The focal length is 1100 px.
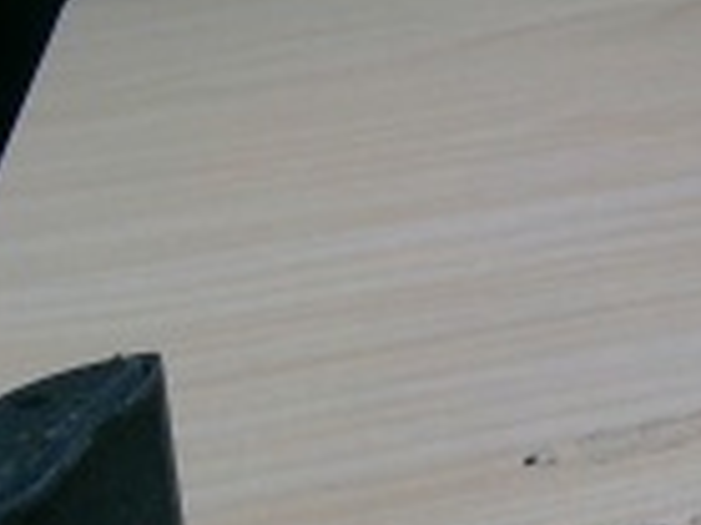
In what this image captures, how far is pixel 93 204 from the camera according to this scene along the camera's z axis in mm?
336

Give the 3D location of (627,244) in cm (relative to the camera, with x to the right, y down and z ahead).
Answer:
(7.0, -0.5, 27.1)

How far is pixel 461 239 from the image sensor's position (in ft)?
0.94

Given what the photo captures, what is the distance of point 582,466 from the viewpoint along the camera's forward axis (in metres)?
0.21

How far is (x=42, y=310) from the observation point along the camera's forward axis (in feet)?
0.96

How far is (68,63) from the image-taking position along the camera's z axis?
43.0 cm

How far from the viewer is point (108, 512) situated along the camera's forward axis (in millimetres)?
82

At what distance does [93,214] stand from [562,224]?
0.13 m

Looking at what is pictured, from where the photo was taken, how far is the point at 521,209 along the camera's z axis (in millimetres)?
294

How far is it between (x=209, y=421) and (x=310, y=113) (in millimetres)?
148

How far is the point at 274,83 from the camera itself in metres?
0.39

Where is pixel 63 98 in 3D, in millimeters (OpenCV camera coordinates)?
(-93, -54, 405)

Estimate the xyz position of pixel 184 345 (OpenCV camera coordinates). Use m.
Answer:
(-0.036, 0.020, 0.268)

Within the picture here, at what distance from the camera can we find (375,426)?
231 mm

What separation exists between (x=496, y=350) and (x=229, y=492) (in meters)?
0.06

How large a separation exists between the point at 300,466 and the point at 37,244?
0.13 meters

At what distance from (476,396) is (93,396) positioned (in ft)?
0.51

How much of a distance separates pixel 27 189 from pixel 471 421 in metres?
0.18
